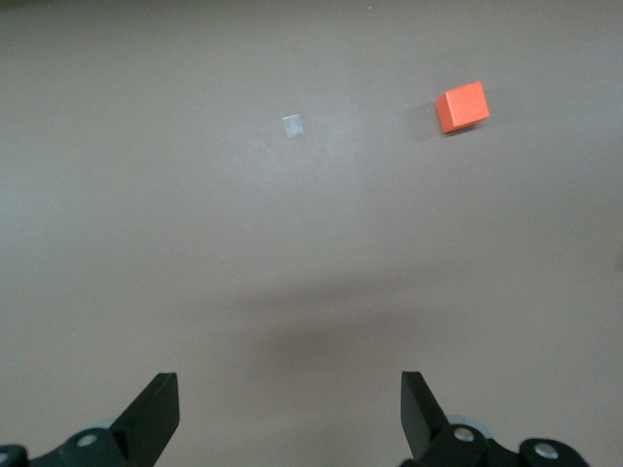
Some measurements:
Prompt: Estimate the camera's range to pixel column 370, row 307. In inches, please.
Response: 22.7 inches.

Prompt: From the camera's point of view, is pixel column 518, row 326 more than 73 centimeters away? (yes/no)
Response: No.

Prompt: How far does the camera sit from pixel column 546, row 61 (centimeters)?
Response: 53.7 centimeters.

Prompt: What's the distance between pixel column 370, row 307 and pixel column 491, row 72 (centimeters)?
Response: 38.7 centimeters.

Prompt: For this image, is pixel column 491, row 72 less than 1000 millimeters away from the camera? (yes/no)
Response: Yes.

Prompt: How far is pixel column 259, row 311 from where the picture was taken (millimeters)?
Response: 581 millimeters.

